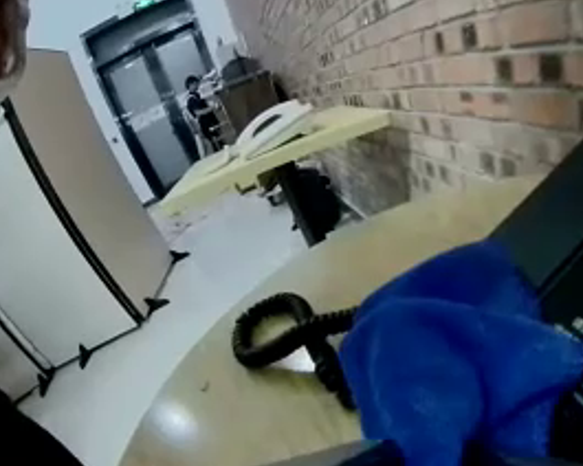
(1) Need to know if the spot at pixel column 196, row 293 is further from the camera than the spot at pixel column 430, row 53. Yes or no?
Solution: Yes.
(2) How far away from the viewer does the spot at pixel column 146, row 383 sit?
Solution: 163.9 centimetres.
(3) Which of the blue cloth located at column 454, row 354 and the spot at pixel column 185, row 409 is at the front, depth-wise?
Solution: The blue cloth located at column 454, row 354.
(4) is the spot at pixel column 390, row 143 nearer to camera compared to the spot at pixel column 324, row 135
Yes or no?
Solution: No.
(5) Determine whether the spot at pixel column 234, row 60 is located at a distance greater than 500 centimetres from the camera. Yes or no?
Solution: No.
